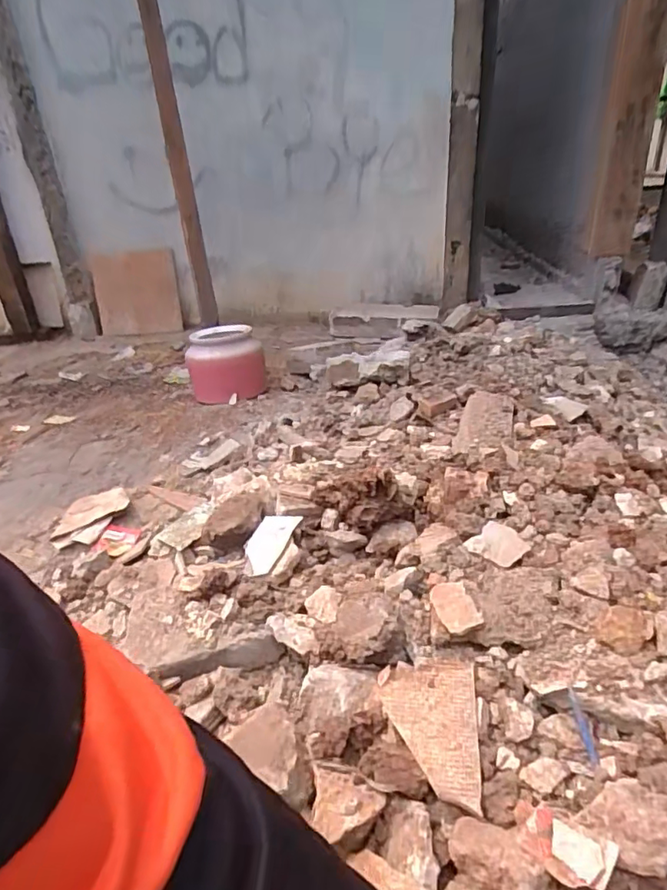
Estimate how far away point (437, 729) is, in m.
0.689
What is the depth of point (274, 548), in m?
1.071
